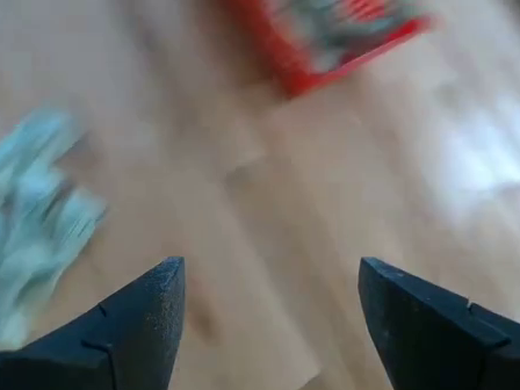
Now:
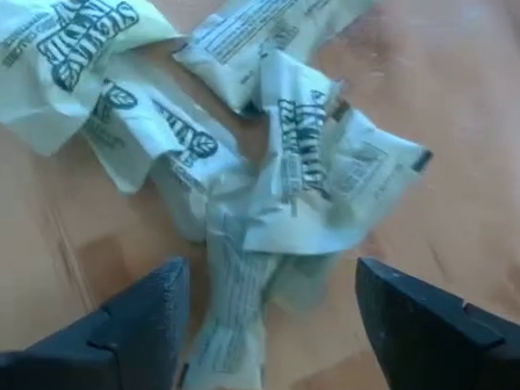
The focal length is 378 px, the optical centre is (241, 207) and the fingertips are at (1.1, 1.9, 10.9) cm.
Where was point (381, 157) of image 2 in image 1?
[81, 216]
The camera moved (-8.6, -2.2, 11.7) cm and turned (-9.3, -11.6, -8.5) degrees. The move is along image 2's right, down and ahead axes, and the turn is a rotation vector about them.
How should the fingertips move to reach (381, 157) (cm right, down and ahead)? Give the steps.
Same point in image 1: (81, 216)
Lens distortion: small
Without the rotation = (81, 216) rotated by (9.3, 11.6, 8.5) degrees = (168, 138)
Disparity in x = 168 - 381 = -213 px
Pixels from centre = 168 - 241 = -73 px
Depth = (focal length * move right - pixels from centre * move ahead) / disparity = (378 * (-8.6) - (-73) * 11.7) / (-213) = (-3250.8 - (-854.1)) / (-213) = -2396.7 / (-213) = 11.3 cm
Right of the camera = (x - centre x) * depth / focal length = (381 - 241) * 11.3 / 378 = 4.2 cm
Down from the camera = (y - centre y) * depth / focal length = (157 - 207) * 11.3 / 378 = -1.5 cm
Offset = (right, down, depth) - fingertips = (4.2, -1.5, 11.3) - (1.1, 1.9, 10.9) = (3.1, -3.4, 0.4) cm
Between the fingers? no
